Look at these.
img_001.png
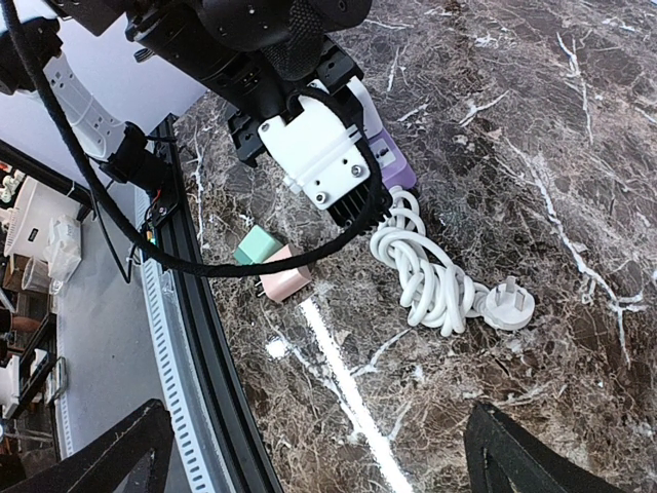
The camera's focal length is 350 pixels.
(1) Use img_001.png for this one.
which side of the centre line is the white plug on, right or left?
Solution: right
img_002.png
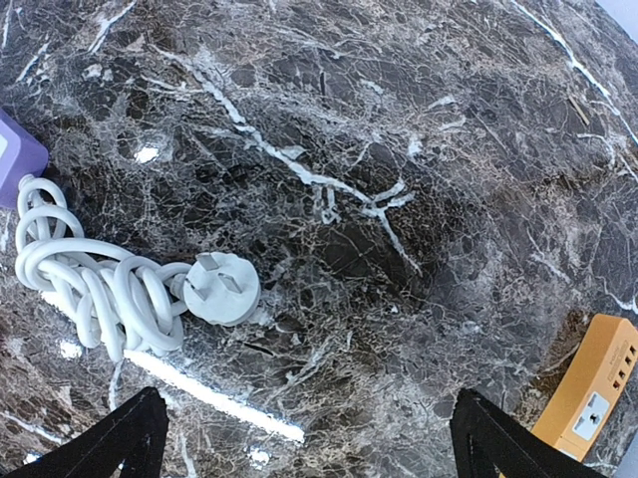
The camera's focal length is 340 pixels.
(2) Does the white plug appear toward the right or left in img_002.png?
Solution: left
